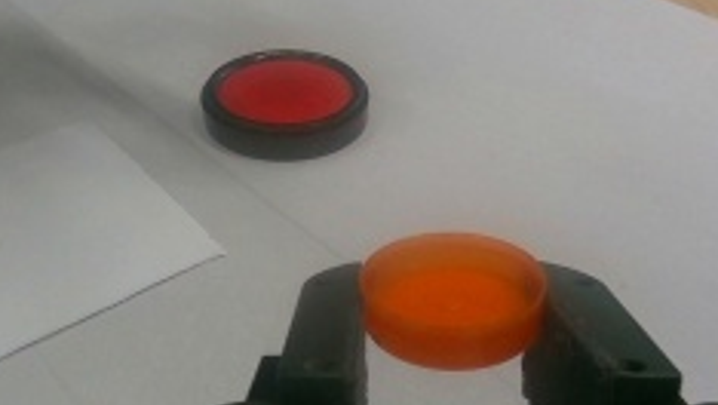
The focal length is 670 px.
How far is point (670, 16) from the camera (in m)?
0.38
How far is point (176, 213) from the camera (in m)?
0.24
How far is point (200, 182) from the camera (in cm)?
25.0
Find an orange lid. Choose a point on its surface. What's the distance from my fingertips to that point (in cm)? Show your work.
Where the fingertips would meet: pixel (441, 320), depth ≈ 11.2 cm
Orange lid: pixel (452, 296), depth ≈ 8.7 cm
Ahead = object depth - fingertip depth = 8.7 - 11.2 = -2.5 cm
Right of the fingertips ≈ -0.1 cm
Down from the fingertips ≈ -0.5 cm
Straight-line distance = sqrt(ahead^2 + right^2 + down^2) = sqrt((-2.5)^2 + (-0.1)^2 + (-0.5)^2) = 2.6 cm
